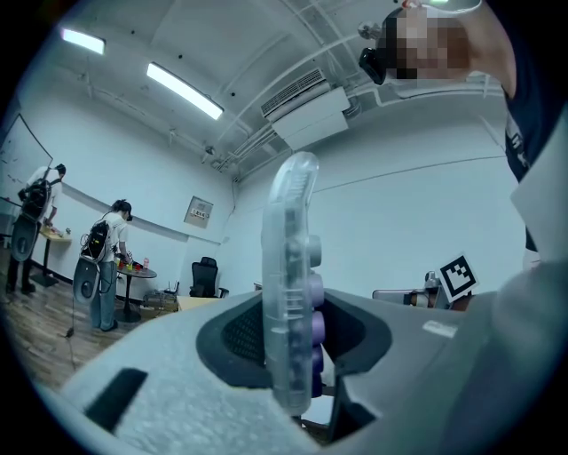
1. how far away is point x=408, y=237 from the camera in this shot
90.1 centimetres
